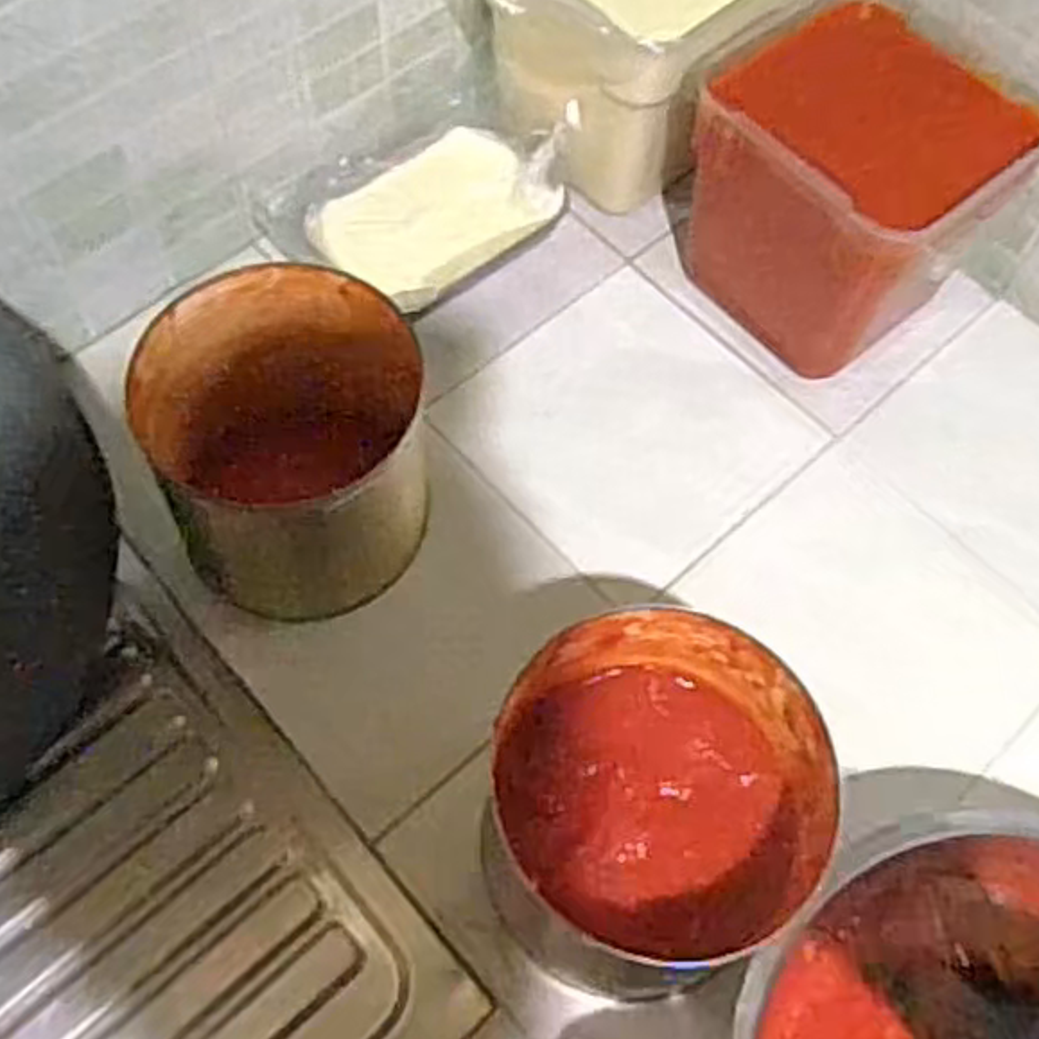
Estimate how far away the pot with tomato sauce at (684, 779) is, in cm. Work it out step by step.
Endpoints: (661, 605), (661, 999)
Real size ~ 19.9 cm
Size in pixels = 999 - 605 = 394 px
Focal length ~ 1160 px
Depth = focal length * real size / size in pixels = 1160 * 19.9 / 394 = 58.6 cm
